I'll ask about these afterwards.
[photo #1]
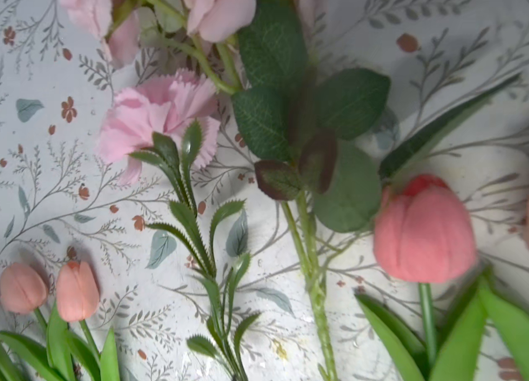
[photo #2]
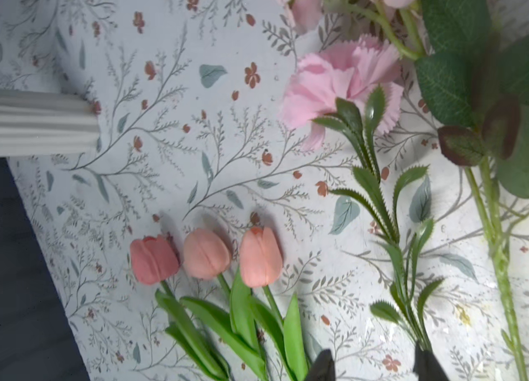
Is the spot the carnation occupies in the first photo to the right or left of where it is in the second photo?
Left

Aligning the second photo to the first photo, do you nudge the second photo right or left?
Left

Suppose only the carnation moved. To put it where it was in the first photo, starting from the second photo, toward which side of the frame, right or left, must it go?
Left

